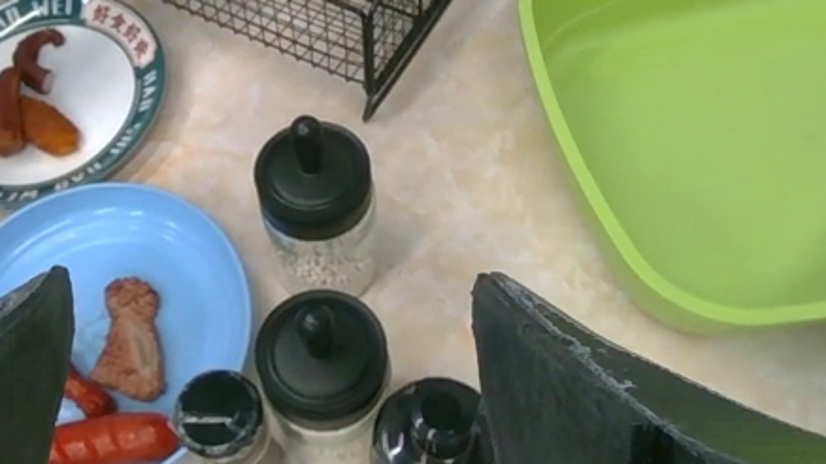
- For the longest reach from an image edge to the blue plate at column 112, row 231, should the arm enter from the right or left edge?
- Right
- Which of the image's two halves, left or right, should you print if you want the part of the blue plate at column 112, row 231 in the print?
- Left
